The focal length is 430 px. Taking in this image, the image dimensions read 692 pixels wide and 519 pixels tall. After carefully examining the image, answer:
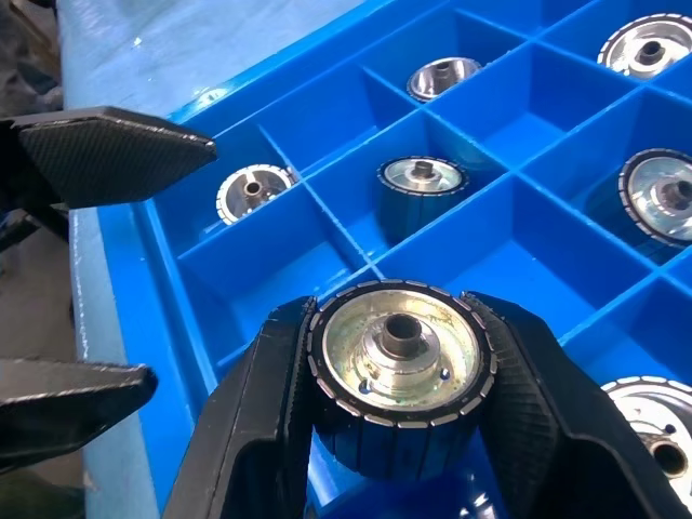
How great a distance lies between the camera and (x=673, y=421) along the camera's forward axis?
10.9 centimetres

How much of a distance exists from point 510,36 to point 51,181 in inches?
7.08

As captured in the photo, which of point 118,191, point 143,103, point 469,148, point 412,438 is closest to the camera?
point 412,438

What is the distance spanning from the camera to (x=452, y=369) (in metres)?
0.076

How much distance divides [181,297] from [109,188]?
0.041 m

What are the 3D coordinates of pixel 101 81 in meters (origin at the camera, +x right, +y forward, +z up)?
(-0.212, 0.377, 0.158)

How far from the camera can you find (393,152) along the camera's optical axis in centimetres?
17.3

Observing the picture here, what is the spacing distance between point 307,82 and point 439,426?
0.539 ft

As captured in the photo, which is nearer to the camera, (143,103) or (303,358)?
(303,358)

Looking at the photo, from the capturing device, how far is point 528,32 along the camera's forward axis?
227 millimetres

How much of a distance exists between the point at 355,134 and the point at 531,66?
8.4 centimetres

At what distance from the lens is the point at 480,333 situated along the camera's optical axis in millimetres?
80

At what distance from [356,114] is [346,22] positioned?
1.60 inches

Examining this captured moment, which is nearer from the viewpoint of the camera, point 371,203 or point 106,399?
point 106,399

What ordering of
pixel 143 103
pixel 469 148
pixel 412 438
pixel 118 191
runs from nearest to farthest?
pixel 412 438
pixel 118 191
pixel 469 148
pixel 143 103

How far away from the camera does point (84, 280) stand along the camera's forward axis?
0.237 m

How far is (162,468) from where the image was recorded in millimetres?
102

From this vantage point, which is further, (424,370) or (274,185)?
(274,185)

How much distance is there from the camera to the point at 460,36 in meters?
0.207

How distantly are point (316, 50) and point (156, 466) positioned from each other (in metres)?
0.166

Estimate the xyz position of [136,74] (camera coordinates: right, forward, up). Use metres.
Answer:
(-0.174, 0.364, 0.159)

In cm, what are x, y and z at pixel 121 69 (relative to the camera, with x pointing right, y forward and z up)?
(-19.5, 37.9, 17.0)

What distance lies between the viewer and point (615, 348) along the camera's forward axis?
0.129 m
